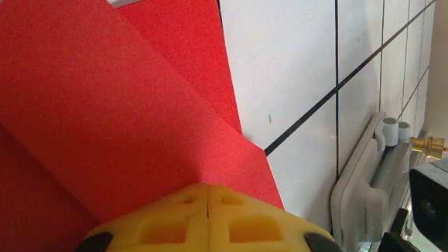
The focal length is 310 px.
### need to line the fingers up with the red paper seen at (x=58, y=67), which way, left or right?
For the red paper seen at (x=58, y=67), it's left.

### The red paper seen at (x=58, y=67) is how far from the camera?
Approximately 0.058 meters.

